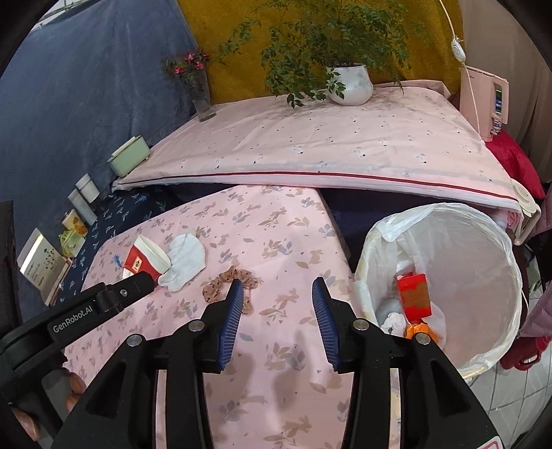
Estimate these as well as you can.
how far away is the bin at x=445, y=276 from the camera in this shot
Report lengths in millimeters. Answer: 305 millimeters
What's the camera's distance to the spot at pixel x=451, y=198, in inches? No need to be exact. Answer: 10 inches
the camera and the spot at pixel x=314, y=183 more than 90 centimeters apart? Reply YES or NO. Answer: NO
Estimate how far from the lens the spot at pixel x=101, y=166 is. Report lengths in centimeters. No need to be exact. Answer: 73 centimeters
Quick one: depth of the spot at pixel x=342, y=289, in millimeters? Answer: 240 millimeters
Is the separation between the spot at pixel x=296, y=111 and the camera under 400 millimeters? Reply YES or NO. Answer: NO
